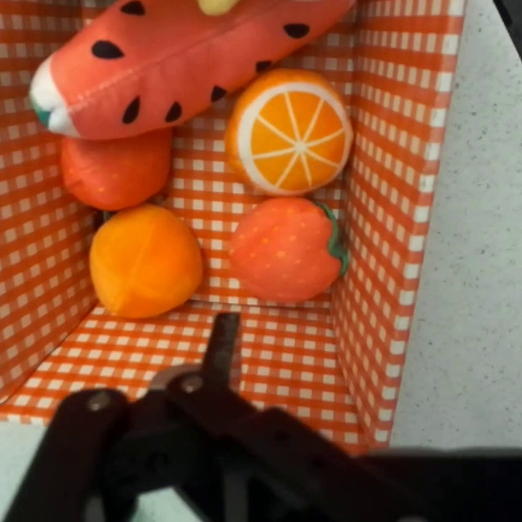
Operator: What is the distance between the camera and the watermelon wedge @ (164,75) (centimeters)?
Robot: Maybe 20.6 cm.
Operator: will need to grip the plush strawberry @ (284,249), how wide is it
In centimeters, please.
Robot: About 5.4 cm.
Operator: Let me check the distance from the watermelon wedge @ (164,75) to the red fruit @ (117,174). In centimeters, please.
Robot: I'd say 5.8 cm.
